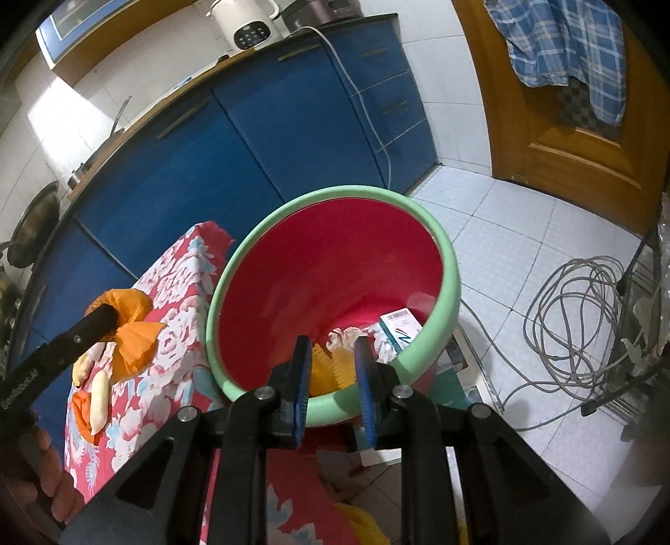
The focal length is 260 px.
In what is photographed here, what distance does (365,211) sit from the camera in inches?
11.16

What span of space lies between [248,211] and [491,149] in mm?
947

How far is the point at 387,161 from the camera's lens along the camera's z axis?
0.907m

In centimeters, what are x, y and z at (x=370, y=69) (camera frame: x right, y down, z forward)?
(13.1, -73.1, 68.2)

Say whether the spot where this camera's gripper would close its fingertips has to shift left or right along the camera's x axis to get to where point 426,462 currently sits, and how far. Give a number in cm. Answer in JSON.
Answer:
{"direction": "right", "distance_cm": 2.1}

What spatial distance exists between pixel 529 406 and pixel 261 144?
3.191 ft

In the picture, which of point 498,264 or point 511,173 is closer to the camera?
point 498,264

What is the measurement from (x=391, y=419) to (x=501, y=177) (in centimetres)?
116.5

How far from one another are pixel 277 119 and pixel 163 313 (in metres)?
0.592

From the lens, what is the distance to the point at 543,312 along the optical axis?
0.539m

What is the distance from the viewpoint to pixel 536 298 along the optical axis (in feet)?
1.877

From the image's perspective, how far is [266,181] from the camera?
26.60 inches

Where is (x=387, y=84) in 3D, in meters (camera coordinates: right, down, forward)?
(0.201, -0.721, 0.750)

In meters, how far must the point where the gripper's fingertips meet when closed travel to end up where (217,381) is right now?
0.117

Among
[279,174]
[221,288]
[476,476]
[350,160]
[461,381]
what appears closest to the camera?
[476,476]

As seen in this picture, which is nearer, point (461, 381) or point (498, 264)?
point (461, 381)

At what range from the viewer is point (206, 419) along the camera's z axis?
0.068 meters

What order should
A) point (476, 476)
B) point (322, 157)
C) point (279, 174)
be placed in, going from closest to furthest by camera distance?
point (476, 476), point (279, 174), point (322, 157)

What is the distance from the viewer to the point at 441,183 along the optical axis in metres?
1.036

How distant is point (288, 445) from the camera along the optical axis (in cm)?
6.5

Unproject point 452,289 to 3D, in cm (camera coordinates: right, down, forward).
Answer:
(7.9, 0.8, 15.9)

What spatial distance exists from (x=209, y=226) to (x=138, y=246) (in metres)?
0.276

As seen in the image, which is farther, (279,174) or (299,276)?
(279,174)

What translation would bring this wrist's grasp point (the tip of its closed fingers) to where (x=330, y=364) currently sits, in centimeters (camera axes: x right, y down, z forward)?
(-0.5, 9.8, 25.5)

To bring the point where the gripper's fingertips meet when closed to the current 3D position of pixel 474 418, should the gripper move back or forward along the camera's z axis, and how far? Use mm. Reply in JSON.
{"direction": "back", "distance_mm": 68}

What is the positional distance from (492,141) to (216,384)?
3.688ft

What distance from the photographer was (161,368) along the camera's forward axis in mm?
209
